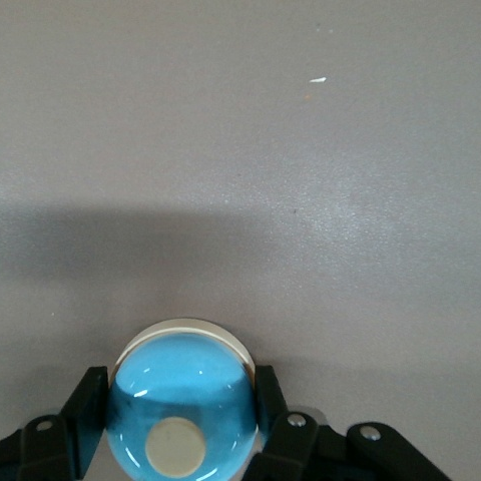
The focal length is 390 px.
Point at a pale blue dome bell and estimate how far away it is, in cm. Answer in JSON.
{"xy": [181, 420], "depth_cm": 12.2}
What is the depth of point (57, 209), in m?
0.16
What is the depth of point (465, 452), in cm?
16.1
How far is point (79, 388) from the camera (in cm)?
13.7
